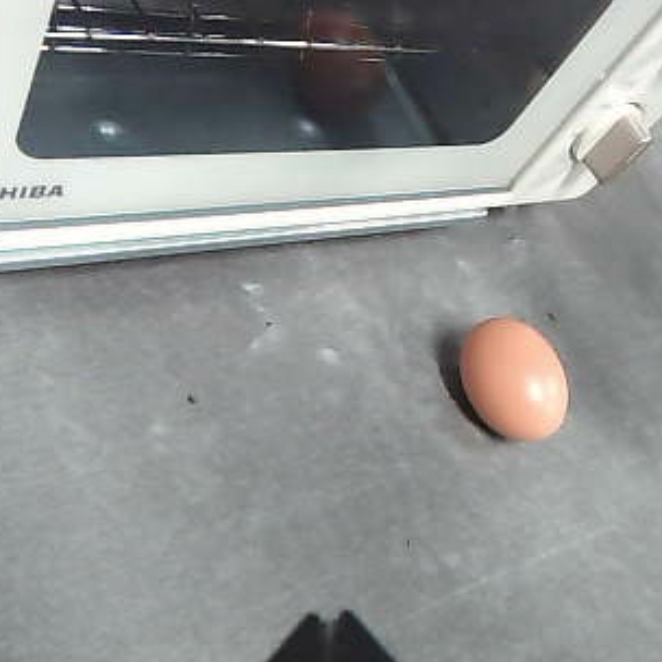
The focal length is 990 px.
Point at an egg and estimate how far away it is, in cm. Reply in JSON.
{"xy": [512, 366], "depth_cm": 43.4}
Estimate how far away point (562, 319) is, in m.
0.519
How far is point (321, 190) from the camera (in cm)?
41.6
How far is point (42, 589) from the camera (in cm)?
32.1
